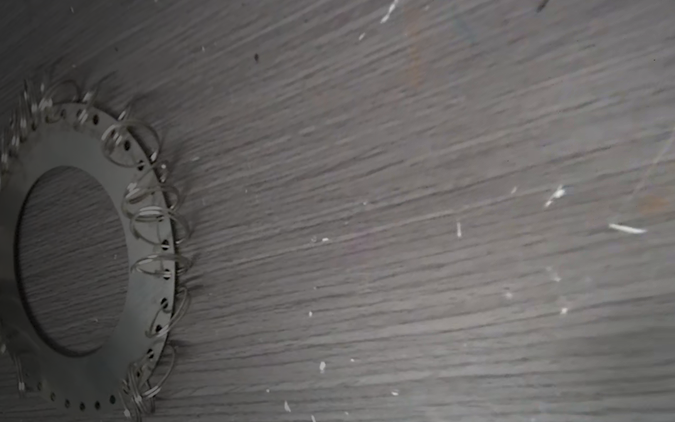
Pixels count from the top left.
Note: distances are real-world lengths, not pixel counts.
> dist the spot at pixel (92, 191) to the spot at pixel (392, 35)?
Approximately 14.7 cm
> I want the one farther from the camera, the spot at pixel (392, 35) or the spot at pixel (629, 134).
The spot at pixel (392, 35)
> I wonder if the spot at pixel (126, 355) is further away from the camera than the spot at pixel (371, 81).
Yes
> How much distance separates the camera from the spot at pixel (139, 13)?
Approximately 20.2 cm
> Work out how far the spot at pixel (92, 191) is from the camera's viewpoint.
Approximately 21.2 cm
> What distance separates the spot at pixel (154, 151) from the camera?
Approximately 19.7 cm
